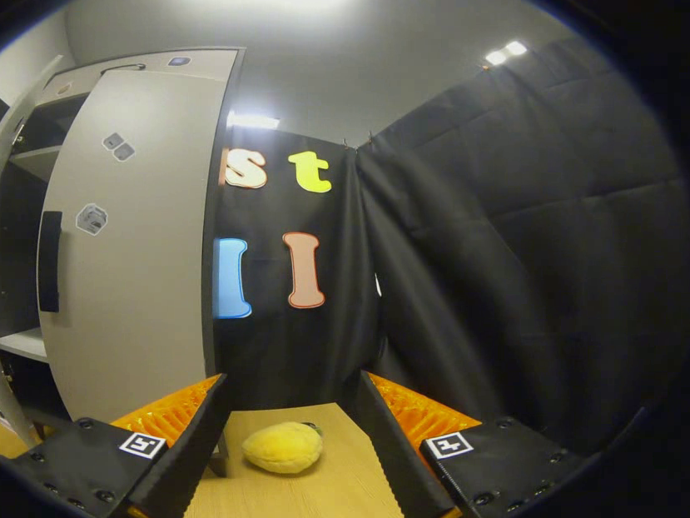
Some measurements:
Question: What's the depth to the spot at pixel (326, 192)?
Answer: Maybe 112.4 cm.

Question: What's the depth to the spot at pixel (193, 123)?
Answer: Maybe 32.3 cm.

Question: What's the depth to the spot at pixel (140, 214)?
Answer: Maybe 27.7 cm.

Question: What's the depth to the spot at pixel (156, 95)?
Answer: Maybe 27.8 cm.

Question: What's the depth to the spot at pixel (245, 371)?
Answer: Maybe 77.7 cm.

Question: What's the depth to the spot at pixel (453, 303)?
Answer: Maybe 80.7 cm.

